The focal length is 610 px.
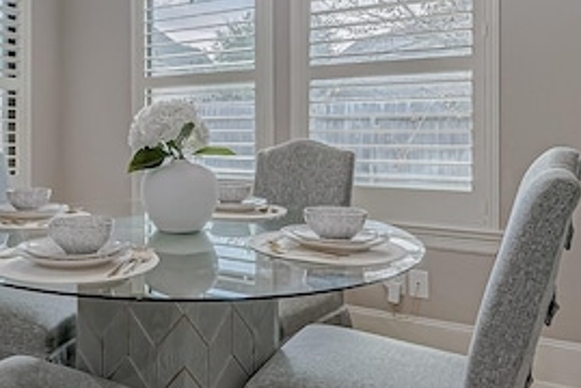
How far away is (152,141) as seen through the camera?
5.34ft

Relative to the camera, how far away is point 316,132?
3.10 meters

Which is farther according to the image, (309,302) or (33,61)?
(33,61)

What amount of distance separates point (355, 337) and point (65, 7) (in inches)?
113

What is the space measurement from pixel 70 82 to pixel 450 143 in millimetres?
2230

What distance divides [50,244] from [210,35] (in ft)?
7.02

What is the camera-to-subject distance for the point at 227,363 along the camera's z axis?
1572 mm

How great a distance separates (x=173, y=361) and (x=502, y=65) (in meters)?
1.94

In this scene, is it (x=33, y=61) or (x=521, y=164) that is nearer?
(x=521, y=164)

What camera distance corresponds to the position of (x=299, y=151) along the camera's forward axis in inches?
97.8

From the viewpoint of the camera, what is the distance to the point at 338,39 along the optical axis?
9.85ft

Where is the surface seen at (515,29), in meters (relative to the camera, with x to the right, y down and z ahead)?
(0.89, -0.70, 2.74)

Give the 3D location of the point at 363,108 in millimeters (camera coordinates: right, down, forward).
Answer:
(321, -411, 3003)

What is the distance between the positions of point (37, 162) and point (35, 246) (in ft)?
7.95

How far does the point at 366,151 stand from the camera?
3027 mm

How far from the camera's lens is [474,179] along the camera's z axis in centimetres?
289

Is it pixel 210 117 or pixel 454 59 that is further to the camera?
pixel 210 117

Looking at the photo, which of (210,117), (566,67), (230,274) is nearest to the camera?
(230,274)

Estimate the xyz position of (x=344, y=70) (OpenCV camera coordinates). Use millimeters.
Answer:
(241, -598, 3001)

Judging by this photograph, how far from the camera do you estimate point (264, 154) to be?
8.35 ft

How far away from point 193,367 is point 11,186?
2.22 meters

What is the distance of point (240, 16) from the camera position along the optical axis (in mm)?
3186

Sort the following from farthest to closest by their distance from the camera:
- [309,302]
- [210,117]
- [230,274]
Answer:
[210,117] → [309,302] → [230,274]
